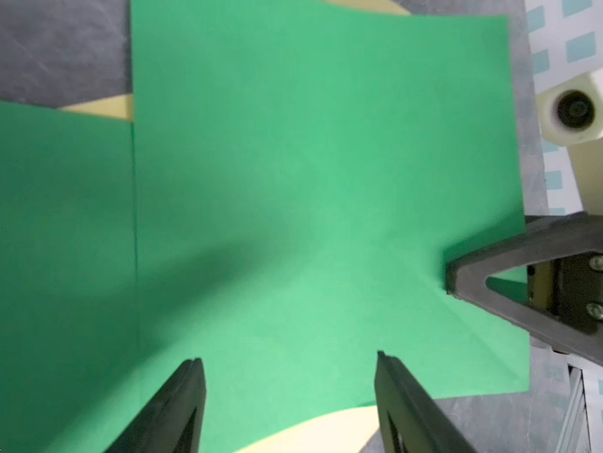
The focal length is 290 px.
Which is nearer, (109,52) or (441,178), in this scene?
(109,52)

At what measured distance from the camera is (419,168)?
16.2 centimetres

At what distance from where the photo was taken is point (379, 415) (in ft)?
0.330

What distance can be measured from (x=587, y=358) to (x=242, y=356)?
0.552ft

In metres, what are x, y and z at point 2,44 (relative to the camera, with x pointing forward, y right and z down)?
(0.077, -0.087, -0.050)

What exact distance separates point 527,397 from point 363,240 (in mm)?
377

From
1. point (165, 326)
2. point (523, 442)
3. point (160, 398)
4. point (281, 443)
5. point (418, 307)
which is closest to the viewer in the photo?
point (160, 398)

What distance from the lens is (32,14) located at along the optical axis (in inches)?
3.18

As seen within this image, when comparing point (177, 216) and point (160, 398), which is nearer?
point (160, 398)

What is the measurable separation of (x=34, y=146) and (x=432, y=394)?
8.16 inches

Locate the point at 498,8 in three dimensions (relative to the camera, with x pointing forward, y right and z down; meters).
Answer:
(0.334, 0.225, -0.235)

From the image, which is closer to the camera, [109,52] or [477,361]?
[109,52]

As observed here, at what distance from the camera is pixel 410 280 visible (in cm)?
16.1

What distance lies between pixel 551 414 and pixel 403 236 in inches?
18.66

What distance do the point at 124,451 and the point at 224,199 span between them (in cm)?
7.9

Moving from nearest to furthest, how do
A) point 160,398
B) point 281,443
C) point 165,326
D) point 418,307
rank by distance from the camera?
point 160,398
point 165,326
point 281,443
point 418,307

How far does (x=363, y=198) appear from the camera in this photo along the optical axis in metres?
0.153

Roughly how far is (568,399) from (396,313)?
56.4cm

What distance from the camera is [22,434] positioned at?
81 millimetres

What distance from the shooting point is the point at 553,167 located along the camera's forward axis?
1.616 ft

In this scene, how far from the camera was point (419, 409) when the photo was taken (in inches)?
2.90

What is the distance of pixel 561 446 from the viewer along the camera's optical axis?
46.8cm

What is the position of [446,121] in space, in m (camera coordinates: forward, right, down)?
(0.165, 0.081, -0.056)
